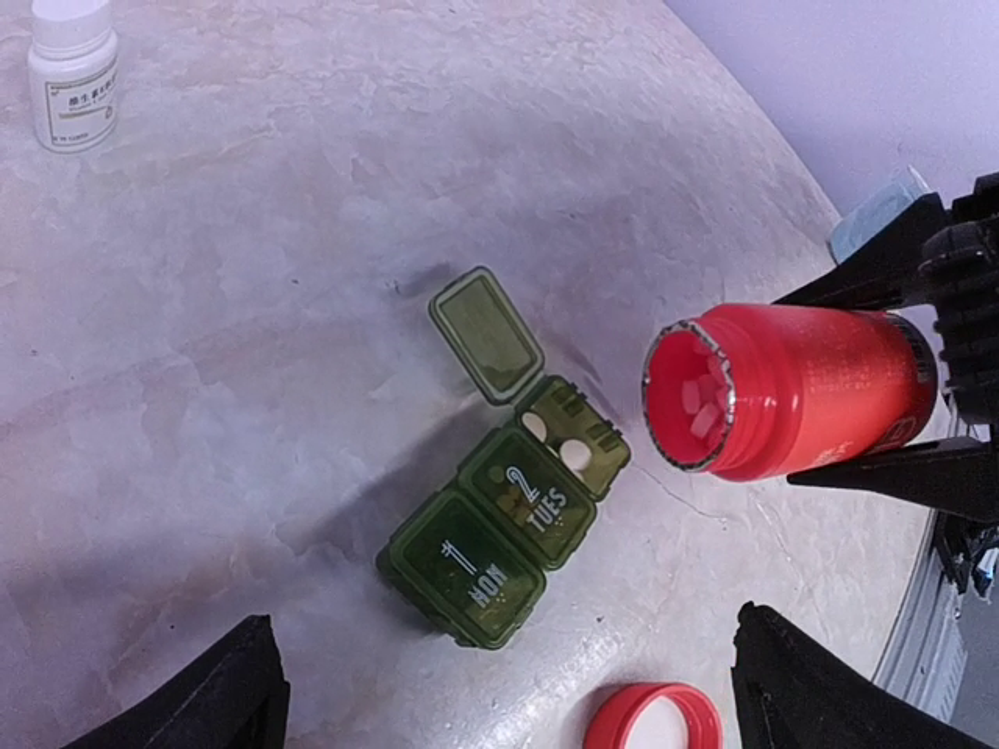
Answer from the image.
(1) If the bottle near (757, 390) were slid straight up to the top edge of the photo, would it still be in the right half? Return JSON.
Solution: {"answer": "yes"}
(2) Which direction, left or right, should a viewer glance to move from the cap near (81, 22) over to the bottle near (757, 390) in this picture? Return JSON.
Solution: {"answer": "right"}
